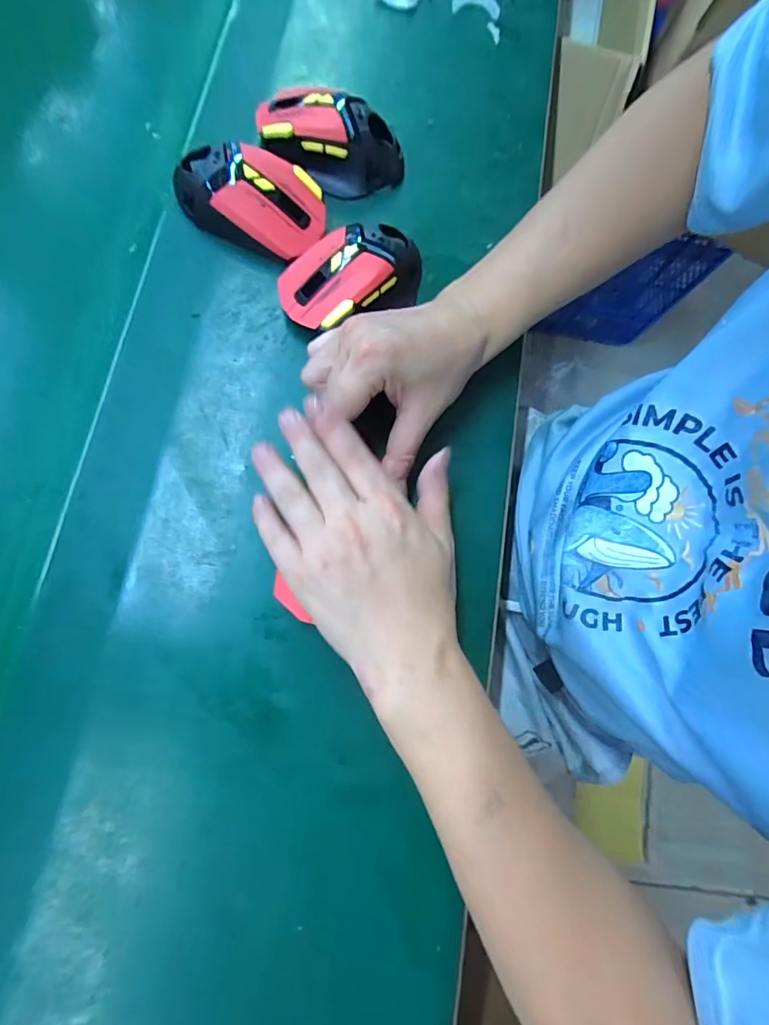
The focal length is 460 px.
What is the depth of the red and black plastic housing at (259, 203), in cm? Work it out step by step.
Edges: (178, 163), (325, 232)
True size ≈ 12.5 cm
Size in pixels = √((325 − 178)² + (232 − 163)²) = 162 px
Distance = focal length × true size ÷ size in pixels = 460 × 12.5 ÷ 162 = 35.5 cm
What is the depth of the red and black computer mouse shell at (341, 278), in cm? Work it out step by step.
Edges: (278, 295), (420, 253)
True size ≈ 11.2 cm
Size in pixels = √((420 − 278)² + (295 − 253)²) = 148 px
Distance = focal length × true size ÷ size in pixels = 460 × 11.2 ÷ 148 = 34.8 cm
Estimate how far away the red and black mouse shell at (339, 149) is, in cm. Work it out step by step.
Edges: (276, 95), (398, 186)
True size ≈ 12.4 cm
Size in pixels = √((398 − 276)² + (186 − 95)²) = 152 px
Distance = focal length × true size ÷ size in pixels = 460 × 12.4 ÷ 152 = 37.5 cm
